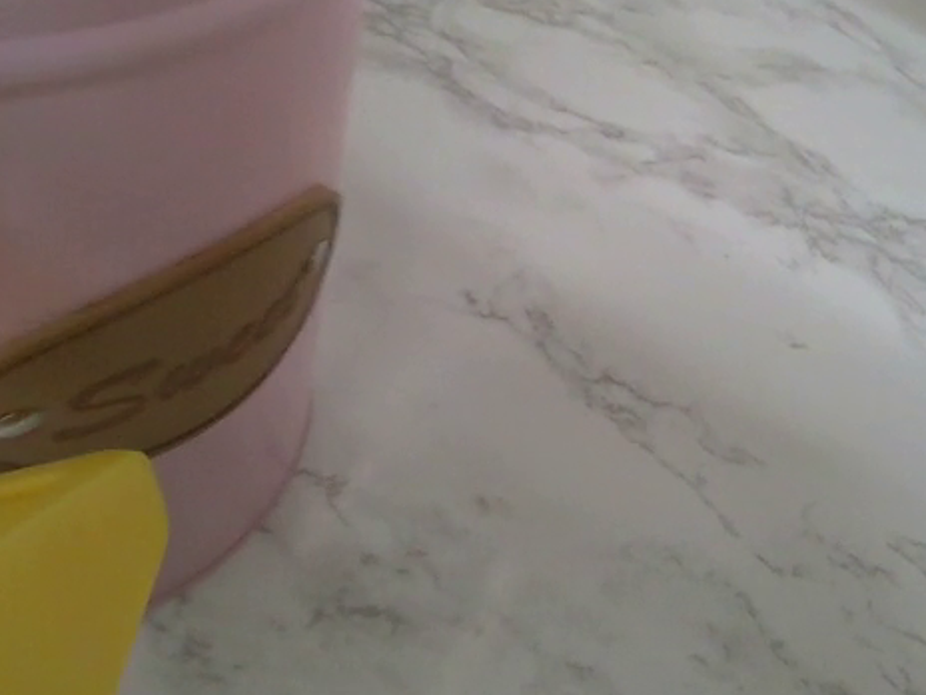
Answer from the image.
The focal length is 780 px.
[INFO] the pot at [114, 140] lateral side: left
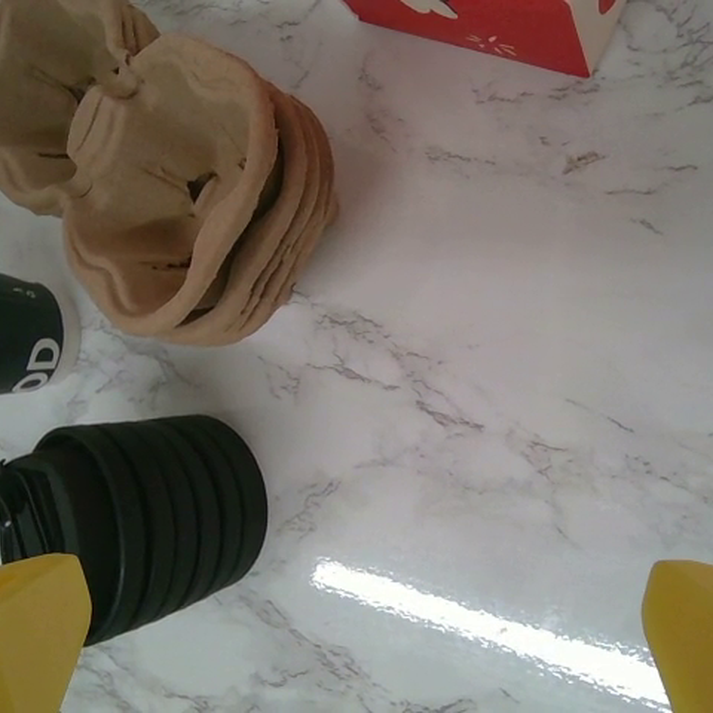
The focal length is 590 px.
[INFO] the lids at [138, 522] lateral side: left
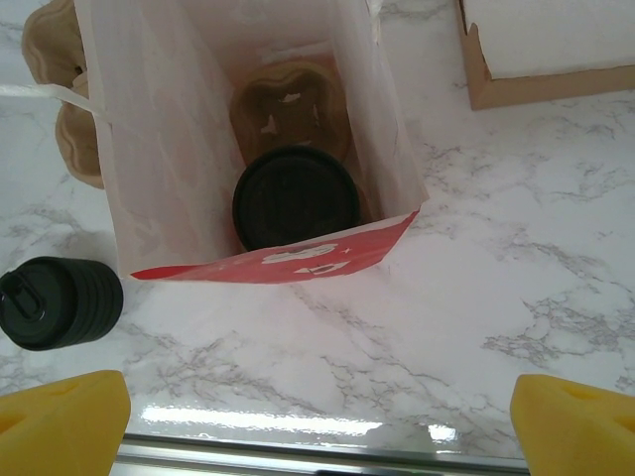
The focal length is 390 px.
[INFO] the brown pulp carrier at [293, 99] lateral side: left
